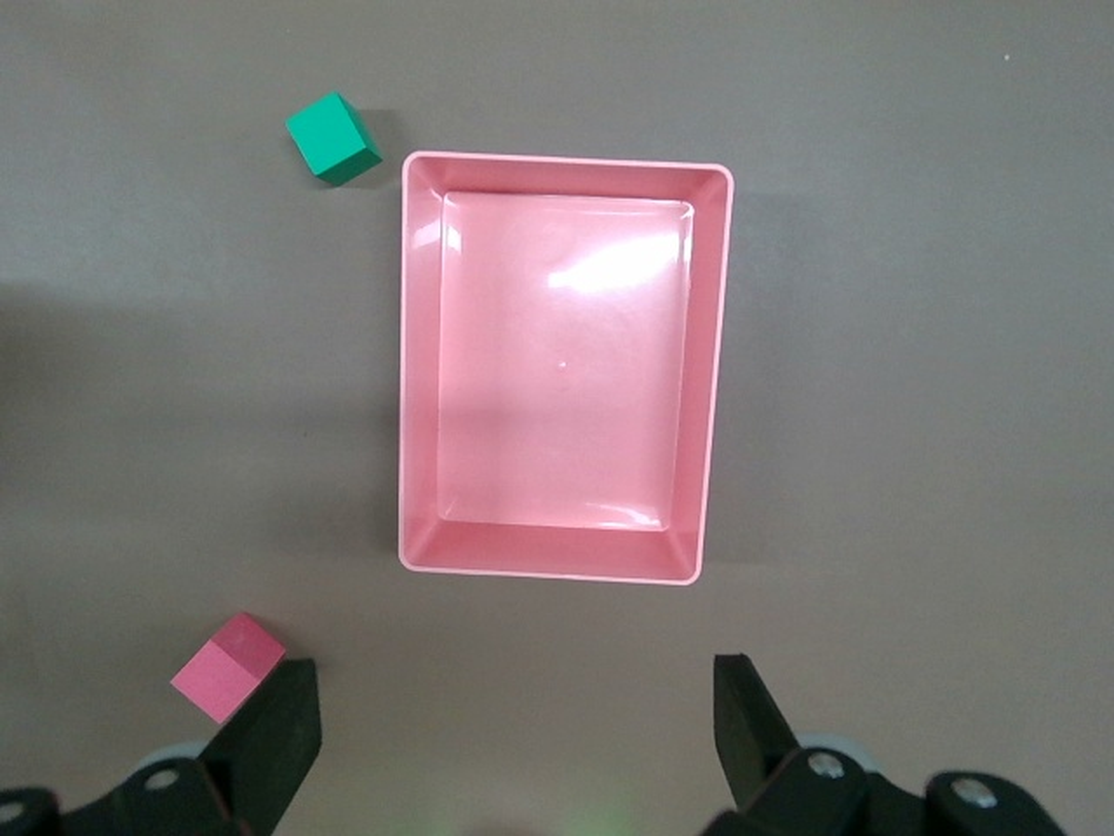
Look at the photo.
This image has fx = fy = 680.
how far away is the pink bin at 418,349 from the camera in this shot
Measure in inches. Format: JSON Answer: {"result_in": 21.4}
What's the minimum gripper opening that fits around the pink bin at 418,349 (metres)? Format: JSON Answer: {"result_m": 0.244}
